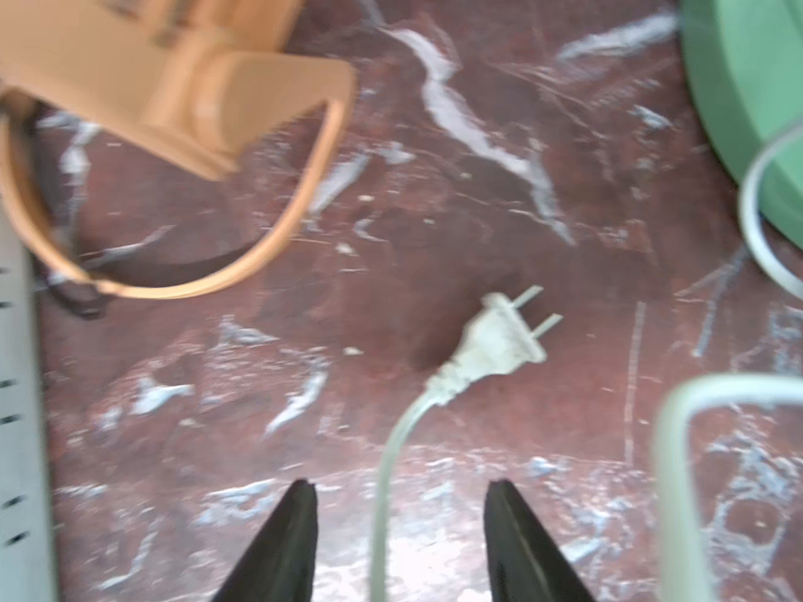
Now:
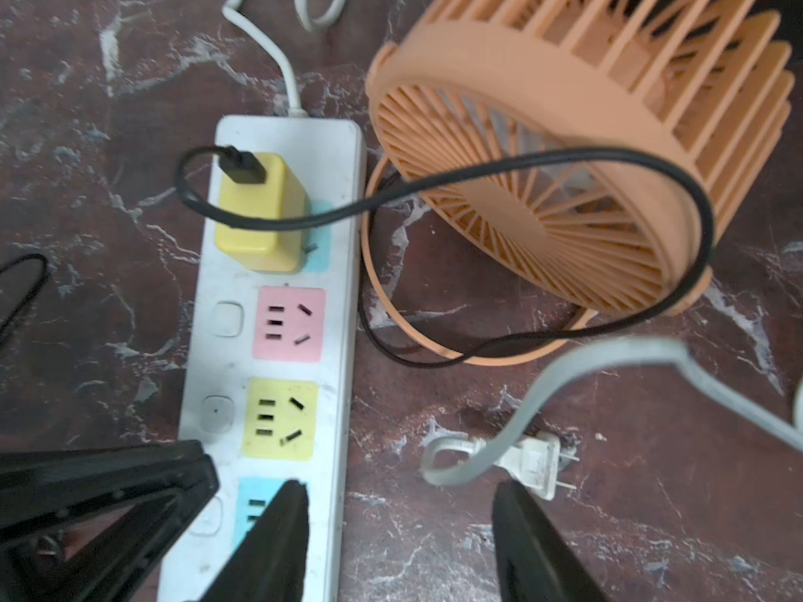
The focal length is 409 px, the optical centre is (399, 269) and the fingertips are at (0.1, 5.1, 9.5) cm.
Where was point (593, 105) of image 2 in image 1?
out of view
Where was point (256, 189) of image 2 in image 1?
out of view
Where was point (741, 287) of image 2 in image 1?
[508, 120]
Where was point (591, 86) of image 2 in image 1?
out of view
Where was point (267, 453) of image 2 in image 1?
out of view
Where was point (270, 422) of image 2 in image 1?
out of view
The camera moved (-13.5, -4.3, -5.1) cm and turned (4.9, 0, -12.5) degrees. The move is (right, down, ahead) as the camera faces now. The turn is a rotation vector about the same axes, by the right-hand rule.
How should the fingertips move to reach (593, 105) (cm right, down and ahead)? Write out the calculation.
Same point in image 1: out of view, so can't triangulate
Depth by eye ~ 9.6 cm
Right of the camera ~ 4.5 cm
Down from the camera ~ -3.6 cm
Offset = (right, down, depth) - fingertips = (4.5, -3.6, 9.6) - (0.1, 5.1, 9.5) = (4.4, -8.7, 0.1) cm
Is that point where the fingertips would close? no
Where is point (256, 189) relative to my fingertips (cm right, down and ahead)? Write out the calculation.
Same point in image 1: out of view, so can't triangulate
Depth by eye ~ 16.4 cm
Right of the camera ~ -5.7 cm
Down from the camera ~ -3.0 cm
Offset = (right, down, depth) - fingertips = (-5.7, -3.0, 16.4) - (0.1, 5.1, 9.5) = (-5.8, -8.1, 6.9) cm
Is that point where the fingertips would close? no
